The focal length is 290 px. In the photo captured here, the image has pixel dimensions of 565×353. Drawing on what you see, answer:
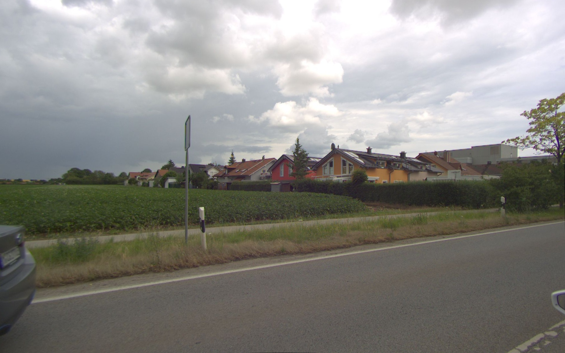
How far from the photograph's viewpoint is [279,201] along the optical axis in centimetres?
1729

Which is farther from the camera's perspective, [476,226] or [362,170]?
[362,170]

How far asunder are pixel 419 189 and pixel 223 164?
51858 mm

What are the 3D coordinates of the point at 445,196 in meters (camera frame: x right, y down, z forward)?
(12.45, 1.33, 22.48)

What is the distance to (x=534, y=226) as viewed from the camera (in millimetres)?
10199

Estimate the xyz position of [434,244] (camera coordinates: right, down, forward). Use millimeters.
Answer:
(3684, 1566, 7113)

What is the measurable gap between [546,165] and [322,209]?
1382cm

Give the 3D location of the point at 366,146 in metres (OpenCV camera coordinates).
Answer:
(12.31, -4.56, 43.45)

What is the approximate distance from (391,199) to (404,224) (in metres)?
17.8

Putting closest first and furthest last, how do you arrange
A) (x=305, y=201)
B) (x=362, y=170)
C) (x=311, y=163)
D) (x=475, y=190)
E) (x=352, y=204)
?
(x=305, y=201) → (x=352, y=204) → (x=475, y=190) → (x=362, y=170) → (x=311, y=163)

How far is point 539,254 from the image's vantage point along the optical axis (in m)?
6.06

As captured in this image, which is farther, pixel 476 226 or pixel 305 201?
pixel 305 201

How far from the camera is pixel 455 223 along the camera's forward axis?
10.1 metres

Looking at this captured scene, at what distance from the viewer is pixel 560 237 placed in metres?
7.91

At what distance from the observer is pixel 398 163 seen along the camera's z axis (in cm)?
4242

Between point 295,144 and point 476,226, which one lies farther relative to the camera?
point 295,144

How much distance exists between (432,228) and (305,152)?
1218 inches

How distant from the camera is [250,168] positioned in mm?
59451

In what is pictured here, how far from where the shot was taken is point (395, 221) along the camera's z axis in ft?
32.5

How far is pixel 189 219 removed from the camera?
1322cm

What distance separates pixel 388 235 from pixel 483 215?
7110 millimetres

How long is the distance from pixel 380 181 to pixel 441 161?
32.1m

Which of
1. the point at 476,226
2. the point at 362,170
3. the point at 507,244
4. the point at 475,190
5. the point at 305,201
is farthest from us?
the point at 362,170
